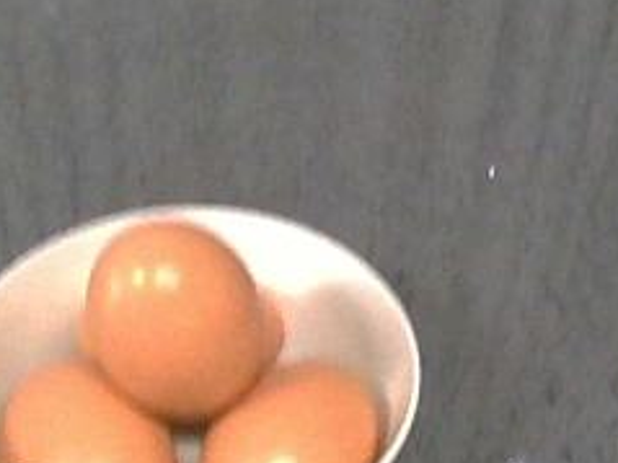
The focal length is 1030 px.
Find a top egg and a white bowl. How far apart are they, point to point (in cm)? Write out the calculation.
Top egg: at (179, 332), depth ≈ 23.7 cm
White bowl: at (345, 319), depth ≈ 29.2 cm
Offset across the image ≈ 3.7 cm
Depth offset = 29.2 - 23.7 = 5.5 cm
Straight-line distance = sqrt(offset across the image^2 + depth offset^2) = sqrt(3.7^2 + 5.5^2) = 6.6 cm
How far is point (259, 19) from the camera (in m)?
0.498
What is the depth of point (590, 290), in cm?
37.0
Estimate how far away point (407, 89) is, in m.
0.461
